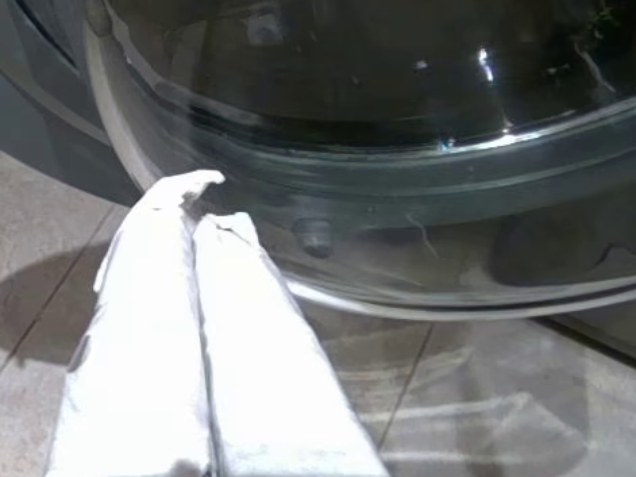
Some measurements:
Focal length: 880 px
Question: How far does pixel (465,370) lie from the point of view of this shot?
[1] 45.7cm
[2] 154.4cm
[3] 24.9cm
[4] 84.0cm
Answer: 4

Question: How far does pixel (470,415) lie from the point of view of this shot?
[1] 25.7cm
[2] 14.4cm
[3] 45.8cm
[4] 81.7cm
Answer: 4

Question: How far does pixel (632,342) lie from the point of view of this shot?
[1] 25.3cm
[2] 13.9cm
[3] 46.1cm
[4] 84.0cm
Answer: 4

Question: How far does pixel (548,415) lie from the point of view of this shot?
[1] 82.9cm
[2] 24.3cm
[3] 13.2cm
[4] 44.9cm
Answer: 1

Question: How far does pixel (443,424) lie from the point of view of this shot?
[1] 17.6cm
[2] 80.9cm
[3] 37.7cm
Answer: 2

